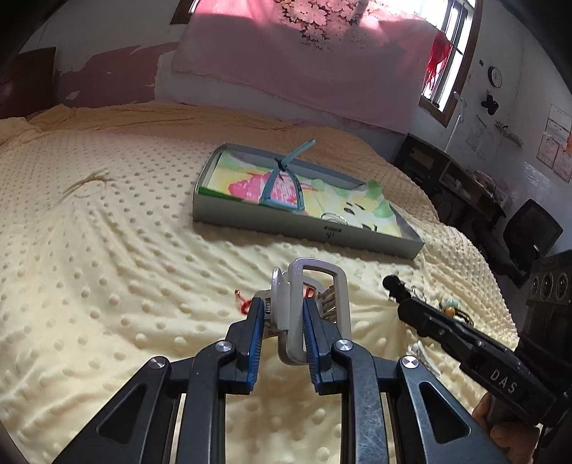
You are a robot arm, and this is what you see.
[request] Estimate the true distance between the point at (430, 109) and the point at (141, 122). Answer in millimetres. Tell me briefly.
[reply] Best guess: 1599 mm.
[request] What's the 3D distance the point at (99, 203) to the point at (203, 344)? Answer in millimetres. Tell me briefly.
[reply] It comes to 213 mm.
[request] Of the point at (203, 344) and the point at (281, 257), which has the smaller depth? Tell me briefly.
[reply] The point at (203, 344), I think.
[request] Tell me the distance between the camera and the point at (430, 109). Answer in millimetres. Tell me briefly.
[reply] It's about 960 mm away.
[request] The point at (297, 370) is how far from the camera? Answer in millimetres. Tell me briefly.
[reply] I'd say 140 mm.
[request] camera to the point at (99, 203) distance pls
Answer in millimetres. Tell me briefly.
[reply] Estimated at 193 mm.
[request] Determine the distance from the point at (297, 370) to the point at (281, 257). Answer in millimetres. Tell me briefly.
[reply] 115 mm
